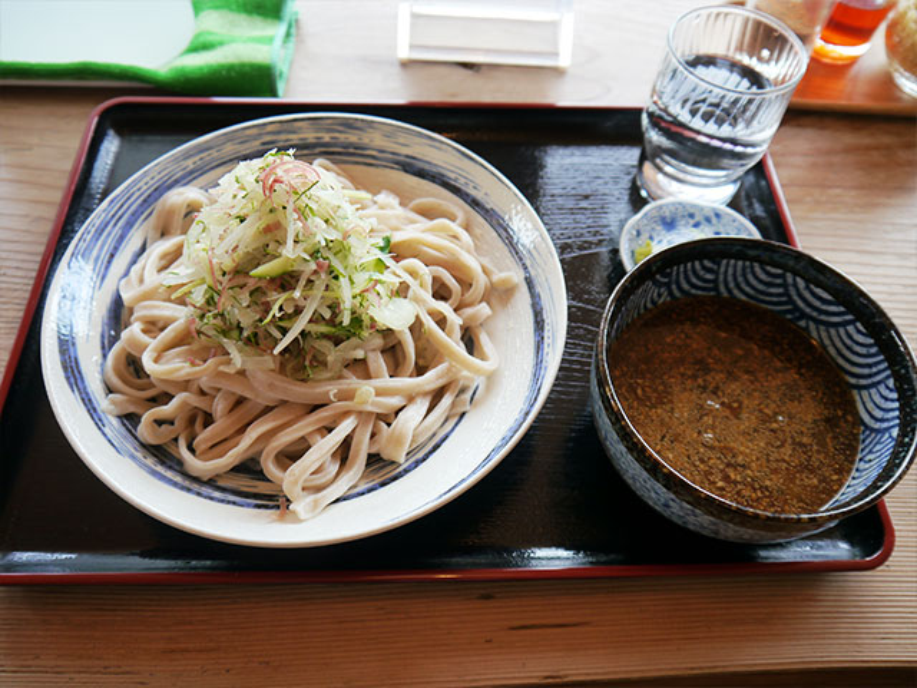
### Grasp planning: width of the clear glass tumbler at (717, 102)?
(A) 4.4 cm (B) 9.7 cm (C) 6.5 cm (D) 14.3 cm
(C)

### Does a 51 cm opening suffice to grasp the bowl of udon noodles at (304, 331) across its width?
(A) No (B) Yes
(B)

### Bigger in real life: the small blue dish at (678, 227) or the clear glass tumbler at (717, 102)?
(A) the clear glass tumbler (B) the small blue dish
(A)

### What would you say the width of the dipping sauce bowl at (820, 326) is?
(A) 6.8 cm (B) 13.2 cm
(B)

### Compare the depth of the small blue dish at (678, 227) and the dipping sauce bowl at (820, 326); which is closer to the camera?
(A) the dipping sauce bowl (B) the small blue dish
(A)

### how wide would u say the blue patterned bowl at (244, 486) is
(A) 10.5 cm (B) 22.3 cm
(B)

